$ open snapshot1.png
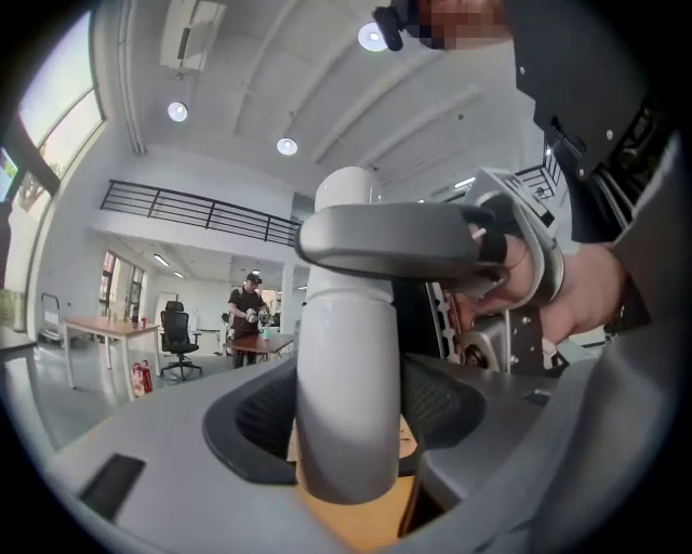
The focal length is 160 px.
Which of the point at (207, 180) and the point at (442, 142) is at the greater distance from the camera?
The point at (442, 142)

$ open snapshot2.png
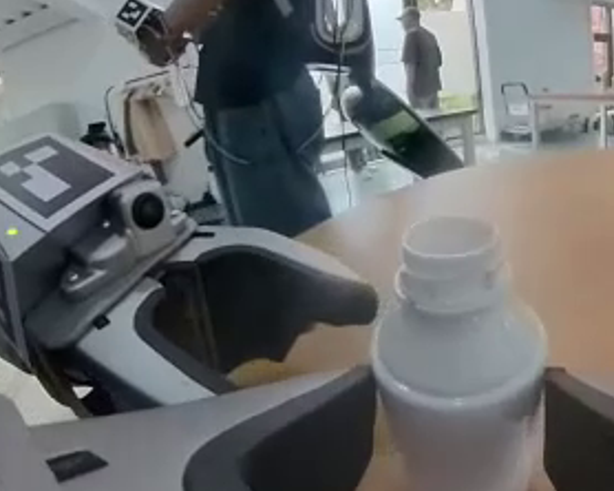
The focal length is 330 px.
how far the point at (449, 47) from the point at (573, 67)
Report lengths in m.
Approx. 2.96 metres

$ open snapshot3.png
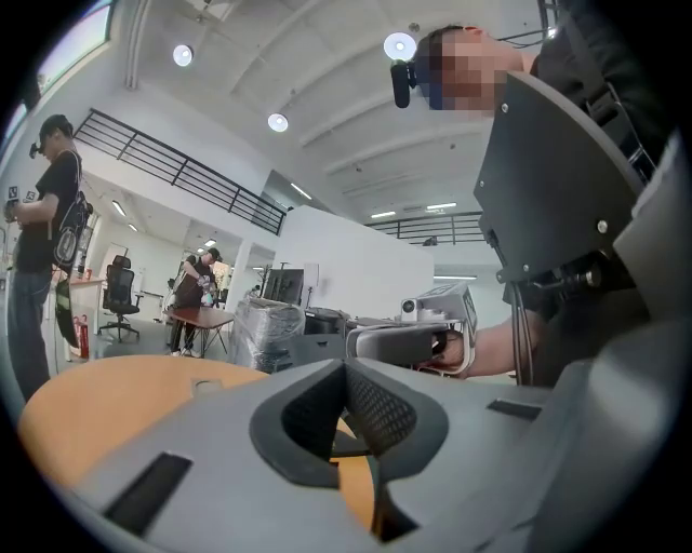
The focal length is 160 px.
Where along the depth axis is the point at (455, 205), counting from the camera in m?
Approx. 7.66 metres

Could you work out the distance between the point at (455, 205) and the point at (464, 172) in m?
Approx. 2.40 metres

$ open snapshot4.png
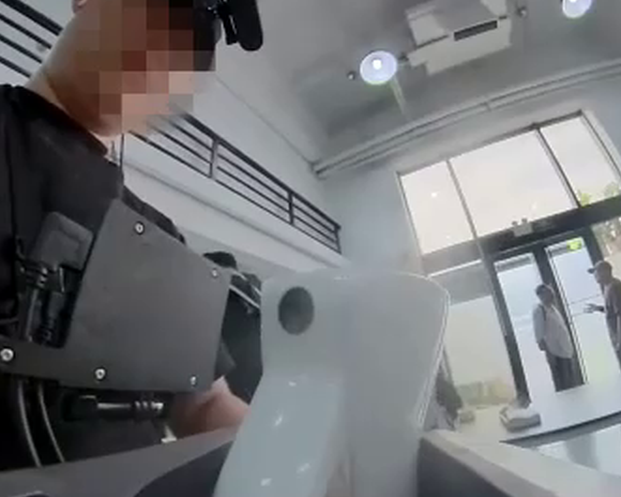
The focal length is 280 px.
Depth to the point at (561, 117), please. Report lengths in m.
Approx. 4.60 metres

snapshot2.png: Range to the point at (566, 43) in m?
Approx. 4.57 metres

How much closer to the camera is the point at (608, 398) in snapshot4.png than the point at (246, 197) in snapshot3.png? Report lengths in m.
3.84 metres

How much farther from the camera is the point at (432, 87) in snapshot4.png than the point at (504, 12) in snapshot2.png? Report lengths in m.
1.41 metres

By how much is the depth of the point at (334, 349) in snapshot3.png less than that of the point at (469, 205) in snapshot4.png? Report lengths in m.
3.87 metres

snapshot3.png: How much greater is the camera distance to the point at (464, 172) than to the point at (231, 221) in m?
Approx. 0.96 metres

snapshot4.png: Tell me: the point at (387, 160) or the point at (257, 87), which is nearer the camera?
The point at (257, 87)

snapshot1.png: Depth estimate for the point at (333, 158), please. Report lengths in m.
Approx. 6.67 metres

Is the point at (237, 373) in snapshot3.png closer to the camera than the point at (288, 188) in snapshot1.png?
Yes

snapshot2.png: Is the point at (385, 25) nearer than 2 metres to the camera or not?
No

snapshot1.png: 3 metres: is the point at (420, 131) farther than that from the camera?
Yes

